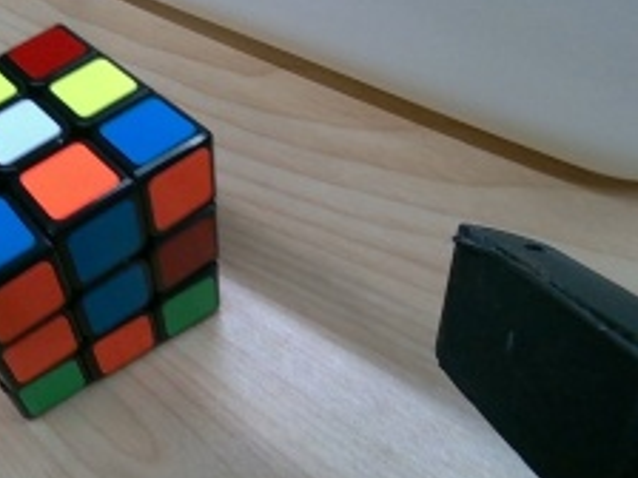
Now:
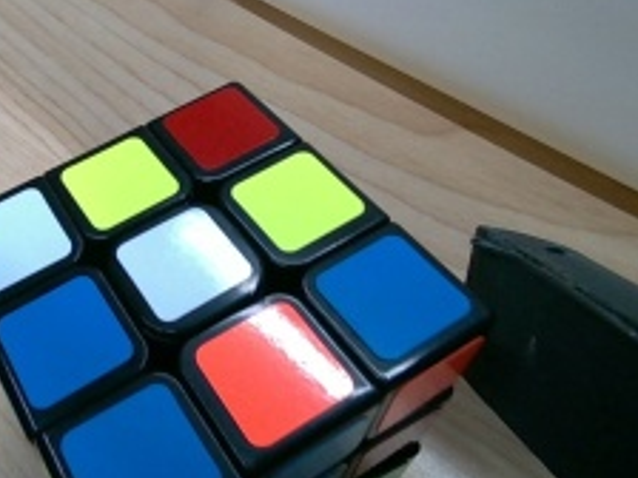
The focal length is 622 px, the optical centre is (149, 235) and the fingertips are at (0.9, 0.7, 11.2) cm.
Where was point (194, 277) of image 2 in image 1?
[23, 138]
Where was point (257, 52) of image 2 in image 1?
[122, 28]
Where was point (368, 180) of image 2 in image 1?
[207, 112]
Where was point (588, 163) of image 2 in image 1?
[382, 88]
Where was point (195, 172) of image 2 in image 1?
[27, 80]
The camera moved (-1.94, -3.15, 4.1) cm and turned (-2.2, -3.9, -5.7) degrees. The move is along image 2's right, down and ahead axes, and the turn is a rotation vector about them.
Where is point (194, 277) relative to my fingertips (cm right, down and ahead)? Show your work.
Match in image 1: (23, 138)
Lens distortion: small
Corrected for the turn = (23, 138) rotated by (2.2, 3.9, 5.7) degrees = (77, 105)
Shift in y = 105 - 277 = -172 px
Pixels from centre = 105 - 235 = -130 px
Depth = (focal length × move down - pixels from centre × move ahead) / shift = (622 × (-3.15) - (-130) × 4.1) / (-172) = (-1959.3 - (-533)) / (-172) = -1426.3 / (-172) = 8.3 cm
Right of the camera = (x - centre x) × depth / focal length = (194 - 149) × 8.3 / 622 = 0.6 cm
Down from the camera = (y - centre y) × depth / focal length = (277 - 235) × 8.3 / 622 = 0.6 cm
Offset = (right, down, depth) - fingertips = (0.6, 0.6, 8.3) - (0.9, 0.7, 11.2) = (-0.3, -0.1, -2.9) cm
Between the fingers? maybe
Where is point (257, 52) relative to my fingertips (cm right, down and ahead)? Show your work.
Match in image 1: (122, 28)
Lens distortion: small
Corrected for the turn = (122, 28) rotated by (2.2, 3.9, 5.7) degrees = (186, 1)
Shift in x = 186 - 257 = -71 px
Pixels from centre = 186 - 149 = 37 px
Depth = (focal length × move right - pixels from centre × move ahead) / shift = (622 × (-1.94) - 37 × 4.1) / (-71) = (-1206.68 - 151.7) / (-71) = -1358.38 / (-71) = 19.1 cm
Right of the camera = (x - centre x) × depth / focal length = (257 - 149) × 19.1 / 622 = 3.3 cm
Down from the camera = (y - centre y) × depth / focal length = (52 - 235) × 19.1 / 622 = -5.6 cm
Offset = (right, down, depth) - fingertips = (3.3, -5.6, 19.1) - (0.9, 0.7, 11.2) = (2.4, -6.3, 7.9) cm
Between the fingers? no
